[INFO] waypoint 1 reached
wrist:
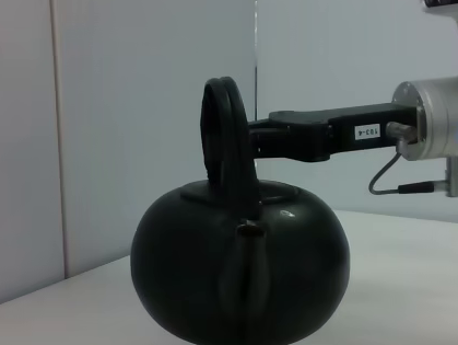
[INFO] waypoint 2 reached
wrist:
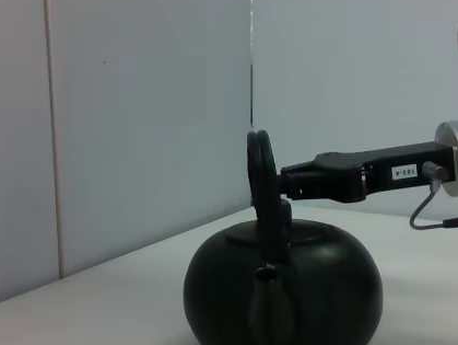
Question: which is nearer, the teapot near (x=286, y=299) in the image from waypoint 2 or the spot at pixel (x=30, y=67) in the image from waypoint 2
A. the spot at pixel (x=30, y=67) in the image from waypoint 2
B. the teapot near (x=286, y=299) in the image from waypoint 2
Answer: B. the teapot near (x=286, y=299) in the image from waypoint 2

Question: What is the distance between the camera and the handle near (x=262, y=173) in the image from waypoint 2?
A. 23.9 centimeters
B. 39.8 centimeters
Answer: B. 39.8 centimeters

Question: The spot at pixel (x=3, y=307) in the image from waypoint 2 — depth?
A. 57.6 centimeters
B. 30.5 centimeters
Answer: A. 57.6 centimeters

